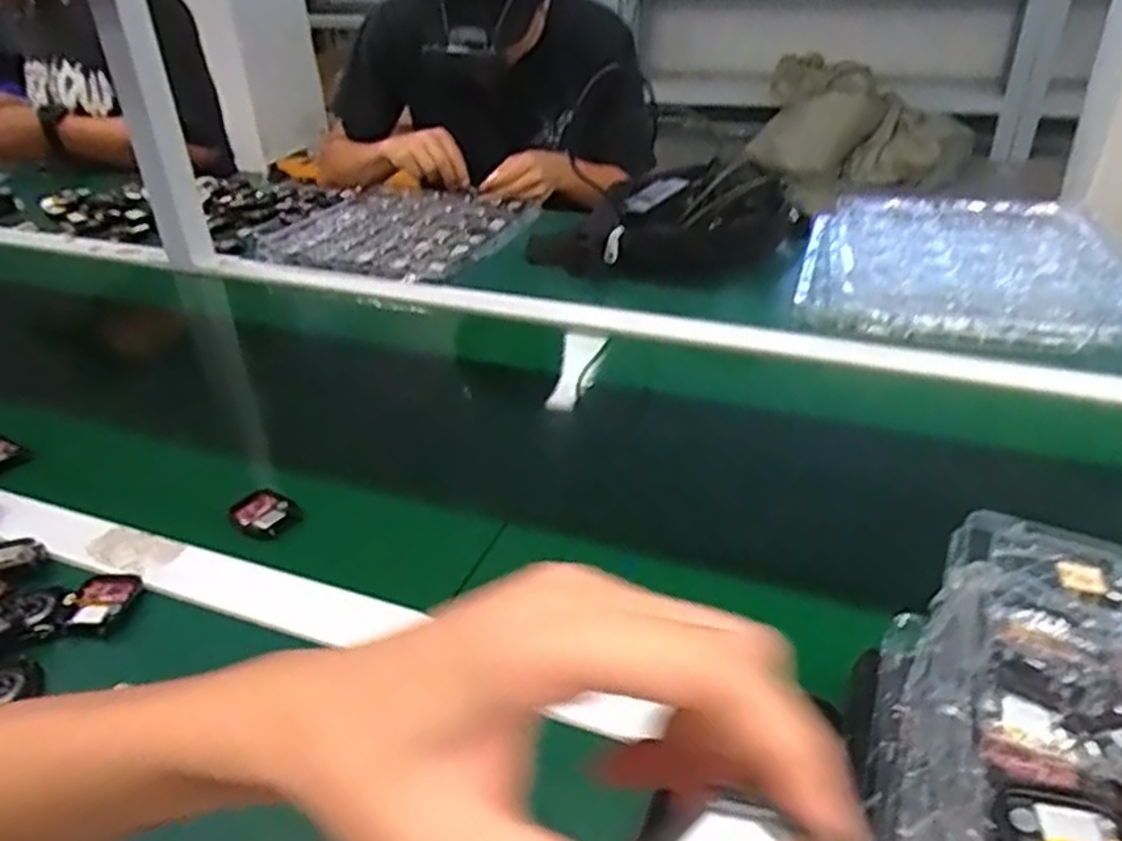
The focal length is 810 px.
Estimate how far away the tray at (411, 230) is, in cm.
107.7
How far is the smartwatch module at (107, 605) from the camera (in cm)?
50.9
